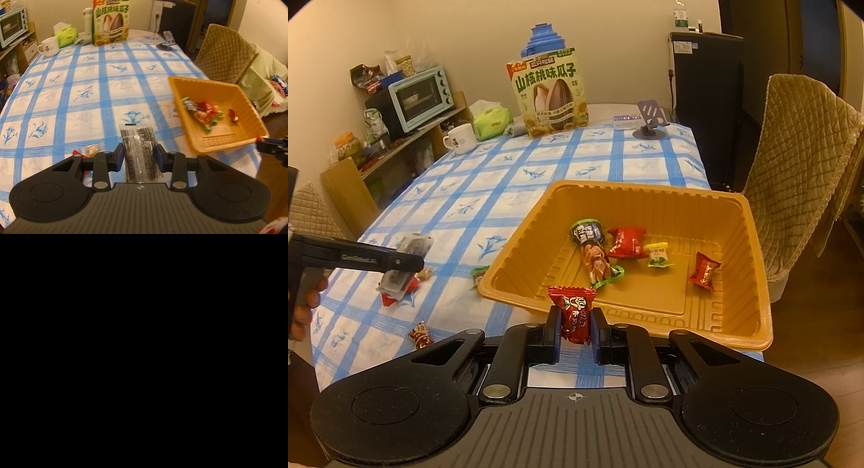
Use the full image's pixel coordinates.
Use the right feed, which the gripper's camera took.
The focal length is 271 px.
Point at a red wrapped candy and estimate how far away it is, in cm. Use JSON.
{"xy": [574, 313], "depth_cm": 13.2}
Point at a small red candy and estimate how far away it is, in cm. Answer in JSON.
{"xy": [422, 335], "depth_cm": 28.3}
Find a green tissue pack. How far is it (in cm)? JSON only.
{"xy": [492, 122], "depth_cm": 83.0}
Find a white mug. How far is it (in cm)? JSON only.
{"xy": [461, 139], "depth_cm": 75.7}
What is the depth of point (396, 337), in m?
0.302
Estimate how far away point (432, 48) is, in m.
1.140
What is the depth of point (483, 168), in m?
0.655
